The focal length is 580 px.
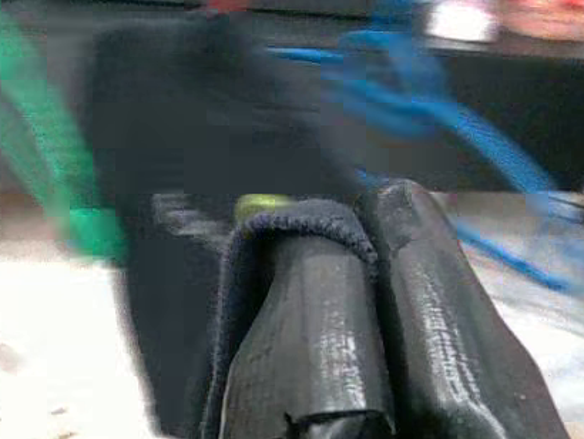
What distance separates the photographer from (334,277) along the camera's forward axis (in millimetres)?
66

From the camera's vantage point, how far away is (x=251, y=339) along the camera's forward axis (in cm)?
6.5

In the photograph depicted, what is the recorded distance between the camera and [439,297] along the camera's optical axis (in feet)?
0.210

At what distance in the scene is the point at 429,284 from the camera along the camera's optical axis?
0.066 metres

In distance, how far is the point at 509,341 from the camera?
64 mm

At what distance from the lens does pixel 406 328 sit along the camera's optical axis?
62 millimetres

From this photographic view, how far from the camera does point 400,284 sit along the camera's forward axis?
6.7 cm

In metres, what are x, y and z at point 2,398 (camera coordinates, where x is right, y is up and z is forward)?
(-0.533, -0.328, 1.020)

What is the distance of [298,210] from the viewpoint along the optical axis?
76 mm

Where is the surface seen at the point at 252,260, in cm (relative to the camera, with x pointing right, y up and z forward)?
(-0.5, -0.5, 7.6)

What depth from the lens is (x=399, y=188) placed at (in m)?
0.086
